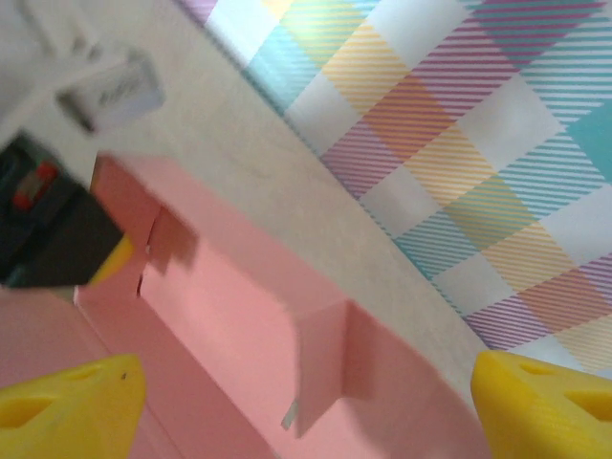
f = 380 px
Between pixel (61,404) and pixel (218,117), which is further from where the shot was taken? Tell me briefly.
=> It's pixel (218,117).
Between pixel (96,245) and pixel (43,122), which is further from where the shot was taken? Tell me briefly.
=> It's pixel (43,122).
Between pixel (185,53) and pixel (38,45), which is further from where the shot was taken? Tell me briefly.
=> It's pixel (185,53).
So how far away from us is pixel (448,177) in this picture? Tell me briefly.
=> Close to 52.2 centimeters.
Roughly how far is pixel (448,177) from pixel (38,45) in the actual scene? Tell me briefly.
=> Roughly 47.8 centimeters in a straight line.
